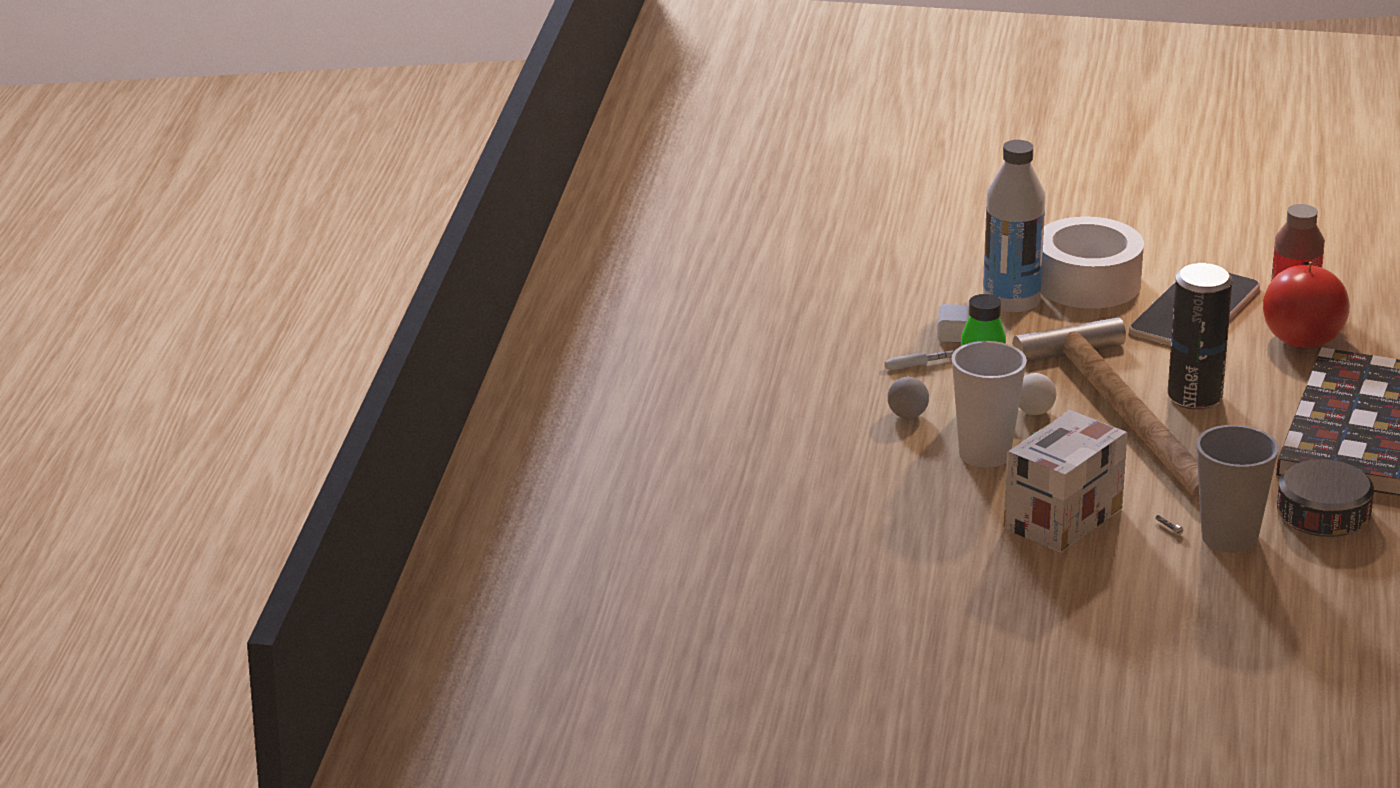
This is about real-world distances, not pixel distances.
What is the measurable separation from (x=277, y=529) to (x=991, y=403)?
74.80 inches

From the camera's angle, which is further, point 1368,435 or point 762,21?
point 762,21

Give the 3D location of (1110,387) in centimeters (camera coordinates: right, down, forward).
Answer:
(39.1, -0.6, 339.2)

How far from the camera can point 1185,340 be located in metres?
3.36

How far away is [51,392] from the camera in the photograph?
5.28 metres

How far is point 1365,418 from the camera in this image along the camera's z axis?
10.984ft

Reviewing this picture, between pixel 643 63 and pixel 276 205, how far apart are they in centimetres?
183.9

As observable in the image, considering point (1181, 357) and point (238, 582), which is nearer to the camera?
point (1181, 357)

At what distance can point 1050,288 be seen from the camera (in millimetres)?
3585

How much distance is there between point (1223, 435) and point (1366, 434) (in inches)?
8.11

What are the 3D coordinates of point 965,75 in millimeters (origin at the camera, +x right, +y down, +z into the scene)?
(302, -363, 4054)

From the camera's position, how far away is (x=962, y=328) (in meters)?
3.50

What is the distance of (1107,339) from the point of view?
348.9cm

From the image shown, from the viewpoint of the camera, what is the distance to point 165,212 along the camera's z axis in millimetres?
5791

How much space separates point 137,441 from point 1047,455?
2288mm

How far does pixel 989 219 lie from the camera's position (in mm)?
3535
